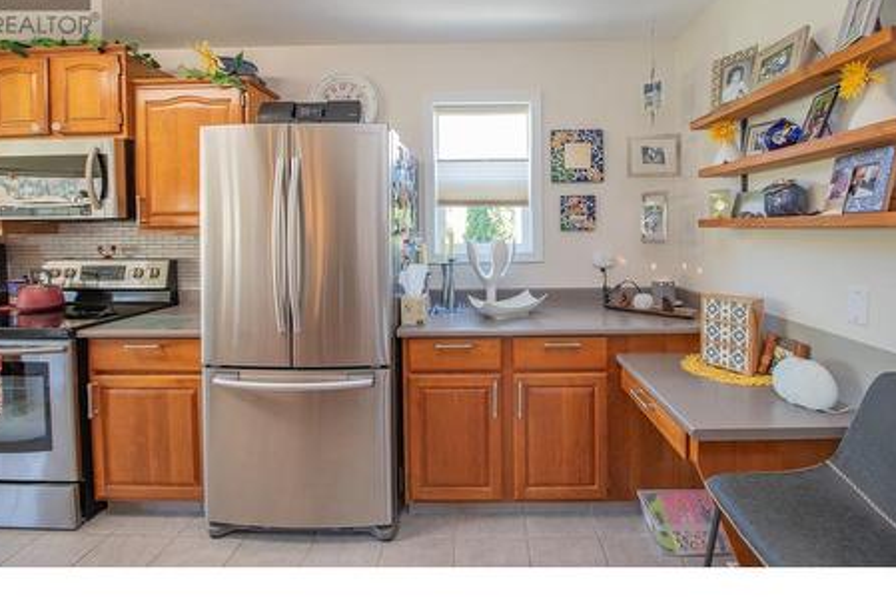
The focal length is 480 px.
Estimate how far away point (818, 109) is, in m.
1.549
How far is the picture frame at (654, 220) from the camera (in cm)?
277.3
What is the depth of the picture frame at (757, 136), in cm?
195.2
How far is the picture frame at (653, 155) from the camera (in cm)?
280.5
